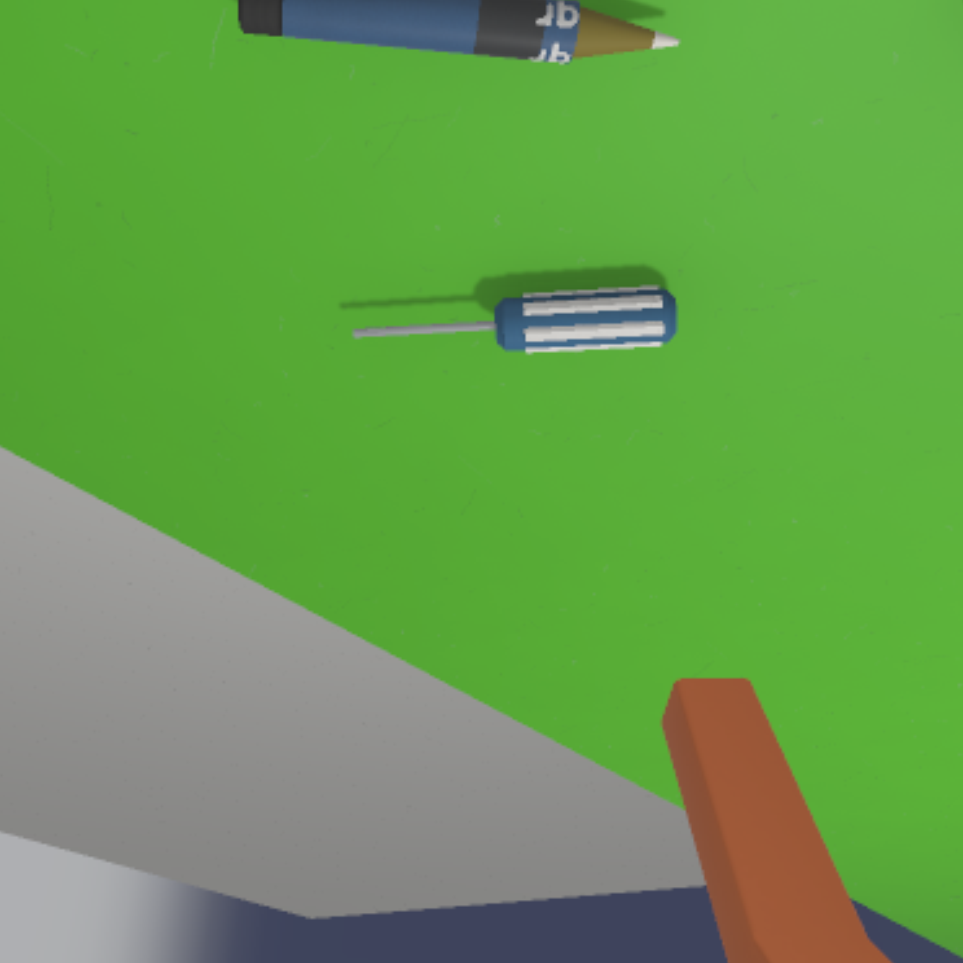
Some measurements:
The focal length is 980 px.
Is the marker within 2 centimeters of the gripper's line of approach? no
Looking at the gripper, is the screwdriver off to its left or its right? right
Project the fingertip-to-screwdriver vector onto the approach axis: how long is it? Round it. 21 centimeters
